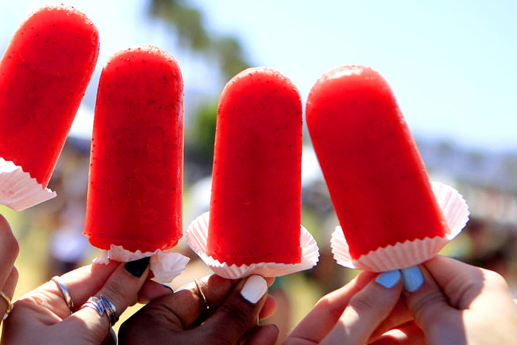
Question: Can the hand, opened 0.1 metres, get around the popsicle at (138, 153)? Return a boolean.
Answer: true

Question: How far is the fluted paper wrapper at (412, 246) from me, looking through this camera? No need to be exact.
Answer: 0.37 metres

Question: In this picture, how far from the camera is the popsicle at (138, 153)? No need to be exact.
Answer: 0.38 metres

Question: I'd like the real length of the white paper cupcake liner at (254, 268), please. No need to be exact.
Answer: 0.07 metres

